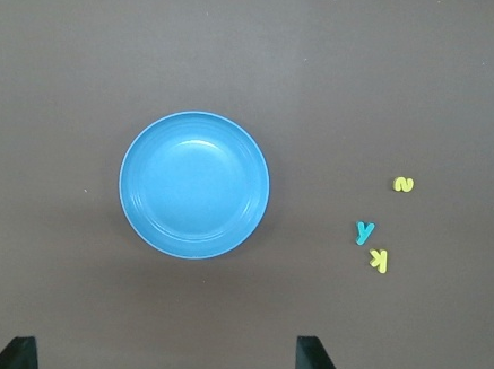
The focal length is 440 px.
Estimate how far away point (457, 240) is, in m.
0.605
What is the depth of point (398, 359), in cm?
63.0
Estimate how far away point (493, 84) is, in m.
0.575
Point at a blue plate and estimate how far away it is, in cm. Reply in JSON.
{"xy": [193, 175], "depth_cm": 59.7}
